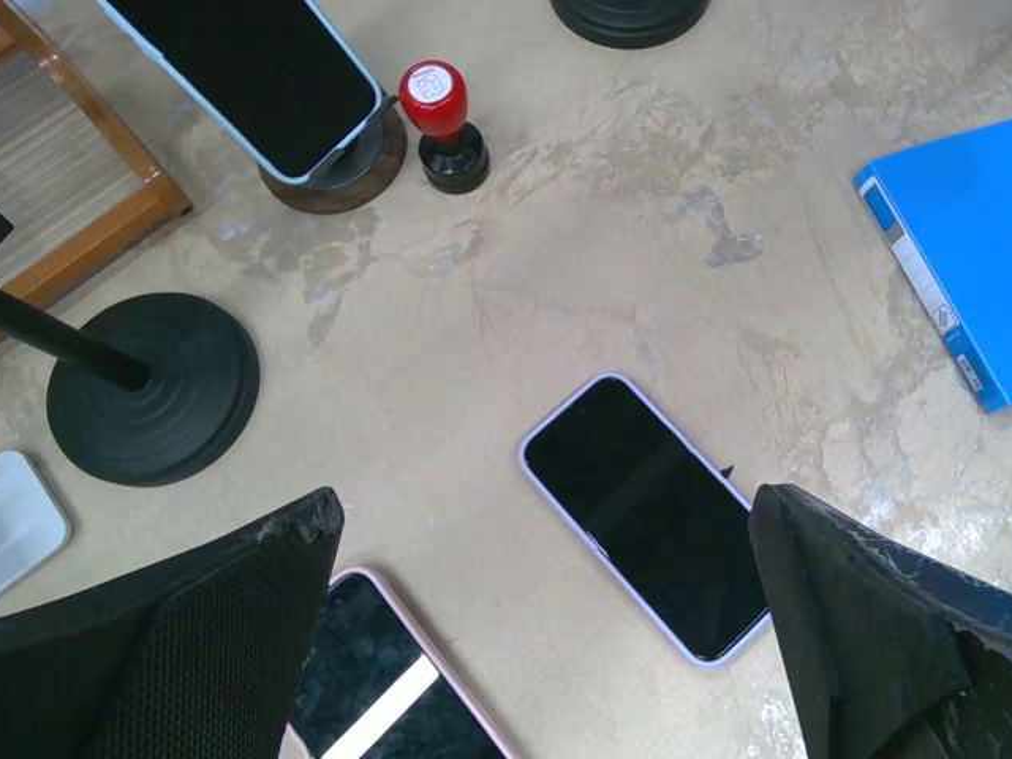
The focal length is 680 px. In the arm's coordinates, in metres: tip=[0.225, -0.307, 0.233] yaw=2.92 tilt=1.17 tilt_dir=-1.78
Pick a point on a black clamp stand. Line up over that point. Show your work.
Black clamp stand: at (154, 380)
Going straight down, the gripper lands at: (591, 573)
Gap right in the picture ≈ -0.236 m
Gap up in the picture ≈ 0.098 m
Picture right, in the arm's axes = (cos(yaw), sin(yaw)) = (cos(2.92), sin(2.92)) = (-0.976, 0.220)
Picture up, in the arm's axes = (-sin(yaw), cos(yaw)) = (-0.220, -0.976)
Move = gap right × picture right + gap up × picture up = -0.236 × (-0.976, 0.220) + 0.098 × (-0.220, -0.976) = (0.209, -0.148) m
Target = tip + move = (0.225, -0.307) + (0.209, -0.148) = (0.434, -0.455) m
Distance to move = √(0.209² + (-0.148)²) = 0.256 m
Already lined up (within 0.02 m)? 0.256 ≥ 0.02, so no
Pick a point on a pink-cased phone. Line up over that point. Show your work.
Pink-cased phone: at (359, 570)
Going straight down, the gripper lands at: (591, 573)
Gap right in the picture ≈ -0.118 m
Gap up in the picture ≈ 0.000 m
Picture right, in the arm's axes = (cos(yaw), sin(yaw)) = (cos(2.92), sin(2.92)) = (-0.976, 0.220)
Picture up, in the arm's axes = (-sin(yaw), cos(yaw)) = (-0.220, -0.976)
Move = gap right × picture right + gap up × picture up = -0.118 × (-0.976, 0.220) + 0.000 × (-0.220, -0.976) = (0.115, -0.026) m
Target = tip + move = (0.225, -0.307) + (0.115, -0.026) = (0.340, -0.333) m
Distance to move = √(0.115² + (-0.026)²) = 0.118 m
Already lined up (within 0.02 m)? 0.118 ≥ 0.02, so no
